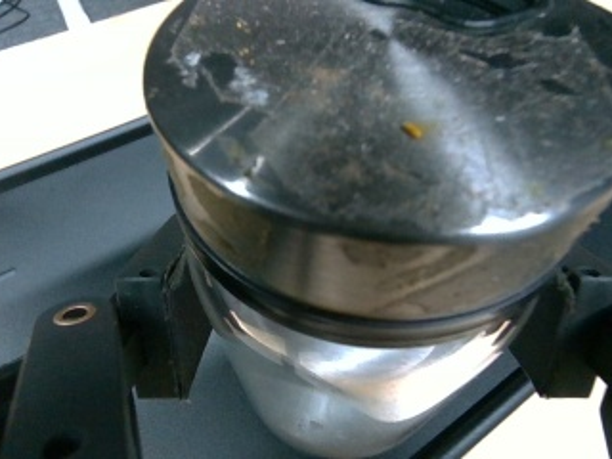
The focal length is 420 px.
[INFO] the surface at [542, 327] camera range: 3in
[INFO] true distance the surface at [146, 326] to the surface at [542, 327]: 3in
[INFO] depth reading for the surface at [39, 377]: 2in
